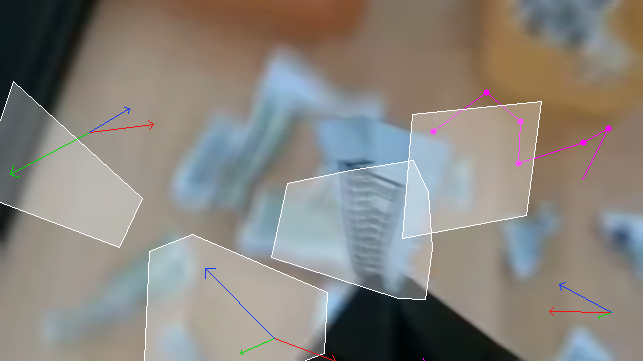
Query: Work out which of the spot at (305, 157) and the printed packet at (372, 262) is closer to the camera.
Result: Should be the printed packet at (372, 262).
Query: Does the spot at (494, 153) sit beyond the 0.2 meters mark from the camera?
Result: yes
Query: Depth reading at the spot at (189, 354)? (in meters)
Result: Roughly 0.305 meters.
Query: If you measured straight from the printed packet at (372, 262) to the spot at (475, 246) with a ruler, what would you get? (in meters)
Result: Estimated: 0.265 meters.
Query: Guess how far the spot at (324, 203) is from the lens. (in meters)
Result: 0.344 meters.
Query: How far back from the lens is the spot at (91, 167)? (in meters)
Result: Looks like 0.345 meters.
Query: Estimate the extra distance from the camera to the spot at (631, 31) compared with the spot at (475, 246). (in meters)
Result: Approximately 0.071 meters.
